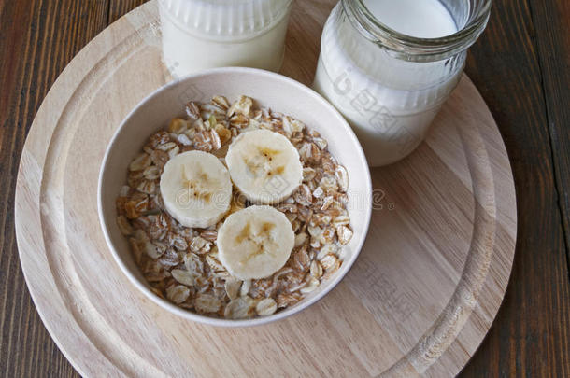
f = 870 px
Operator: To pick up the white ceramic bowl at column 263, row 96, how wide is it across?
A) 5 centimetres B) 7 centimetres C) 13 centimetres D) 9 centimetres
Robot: C) 13 centimetres
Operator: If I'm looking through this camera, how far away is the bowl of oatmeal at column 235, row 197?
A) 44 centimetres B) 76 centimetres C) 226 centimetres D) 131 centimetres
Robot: A) 44 centimetres
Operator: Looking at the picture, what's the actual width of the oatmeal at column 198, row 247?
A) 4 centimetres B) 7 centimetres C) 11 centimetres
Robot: C) 11 centimetres
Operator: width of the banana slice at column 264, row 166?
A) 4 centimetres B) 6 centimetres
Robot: A) 4 centimetres
